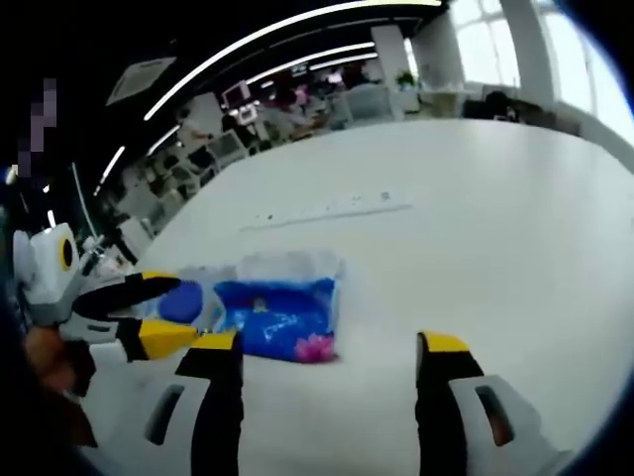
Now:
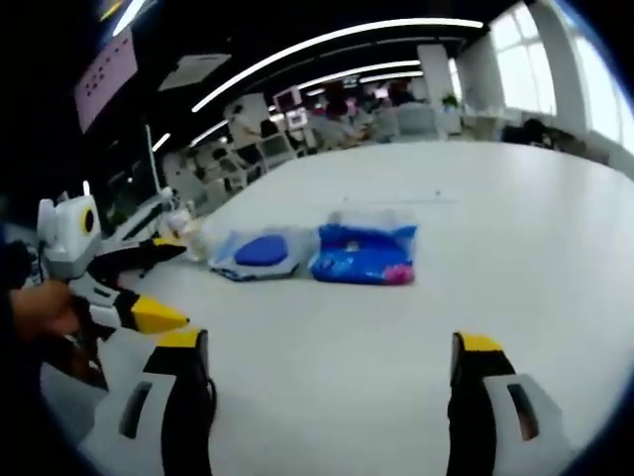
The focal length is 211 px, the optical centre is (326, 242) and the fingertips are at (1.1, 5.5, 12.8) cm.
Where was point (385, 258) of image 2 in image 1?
[301, 322]
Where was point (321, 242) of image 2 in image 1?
[223, 301]
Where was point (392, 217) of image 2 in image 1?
[308, 262]
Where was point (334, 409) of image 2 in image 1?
out of view
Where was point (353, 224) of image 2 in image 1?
[254, 279]
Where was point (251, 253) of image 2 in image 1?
[170, 306]
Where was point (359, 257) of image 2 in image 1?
[269, 321]
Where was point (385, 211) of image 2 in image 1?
[300, 254]
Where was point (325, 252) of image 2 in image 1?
[231, 312]
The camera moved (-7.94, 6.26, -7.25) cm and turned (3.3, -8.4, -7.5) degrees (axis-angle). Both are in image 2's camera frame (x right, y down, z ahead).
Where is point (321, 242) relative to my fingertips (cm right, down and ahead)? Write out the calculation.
Match in image 1: (223, 301)
Lens distortion: too large to triangulate
Estimated depth ≈ 28.4 cm
Right of the camera = (x - centre x) * depth / focal length = (321 - 326) * 28.4 / 211 = -0.7 cm
Down from the camera = (y - centre y) * depth / focal length = (242 - 242) * 28.4 / 211 = 0.0 cm
From the fingertips = (right, down, depth) - fingertips = (-0.7, 0.0, 28.4) - (1.1, 5.5, 12.8) = (-1.8, -5.5, 15.6) cm
Would closing now pinch that exact spot? no
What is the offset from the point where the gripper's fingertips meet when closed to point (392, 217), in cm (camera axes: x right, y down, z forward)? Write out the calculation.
Match in image 1: (308, 262)
Lens distortion: small
With the camera's turn undone = (308, 262) rotated by (-3.3, 8.4, 7.5) degrees = (336, 274)
Shift in y = 274 - 217 = 57 px
Pixels from centre = 274 - 242 = 32 px
Depth = (focal length * move down - pixels from centre * move ahead) / shift = (211 * 6.26 - 32 * (-7.25)) / 57 = (1320.86 - (-232)) / 57 = 1552.86 / 57 = 27.2 cm
Right of the camera ≈ 8.9 cm
Down from the camera ≈ -3.3 cm
From the fingertips = (right, down, depth) - fingertips = (8.9, -3.3, 27.2) - (1.1, 5.5, 12.8) = (7.8, -8.8, 14.4) cm
Would closing now pinch that exact spot? no
